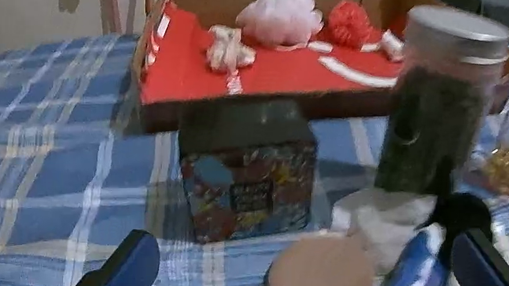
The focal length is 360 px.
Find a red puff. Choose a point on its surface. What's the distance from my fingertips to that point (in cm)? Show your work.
Where the fingertips would meet: pixel (303, 223), depth ≈ 13.1 cm
Red puff: pixel (350, 27), depth ≈ 44.5 cm
Ahead = object depth - fingertip depth = 44.5 - 13.1 = 31.4 cm
Right of the fingertips ≈ 6.0 cm
Down from the fingertips ≈ -16.8 cm
Total distance = sqrt(ahead^2 + right^2 + down^2) = sqrt(31.4^2 + 6.0^2 + (-16.8)^2) = 36.1 cm
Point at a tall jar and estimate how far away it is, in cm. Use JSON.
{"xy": [456, 53], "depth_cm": 15.3}
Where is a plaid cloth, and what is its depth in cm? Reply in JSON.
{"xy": [21, 182], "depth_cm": 20.3}
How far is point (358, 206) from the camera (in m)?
0.20
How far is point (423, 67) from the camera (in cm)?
16.8
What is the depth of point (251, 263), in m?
0.18
